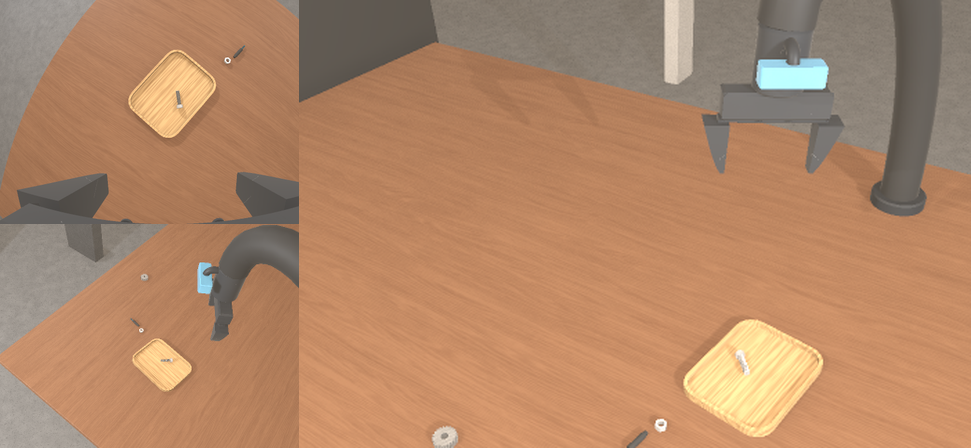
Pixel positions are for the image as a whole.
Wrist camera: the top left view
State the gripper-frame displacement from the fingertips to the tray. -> 1.9 centimetres to the left, 10.2 centimetres up, 24.0 centimetres forward
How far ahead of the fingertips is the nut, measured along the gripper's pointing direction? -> approximately 24.2 centimetres
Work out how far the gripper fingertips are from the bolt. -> approximately 24.9 centimetres
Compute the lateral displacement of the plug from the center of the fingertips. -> 15.3 centimetres to the right
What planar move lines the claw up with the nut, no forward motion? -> 12.0 centimetres to the right, 17.3 centimetres up
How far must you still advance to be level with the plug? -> approximately 24.2 centimetres
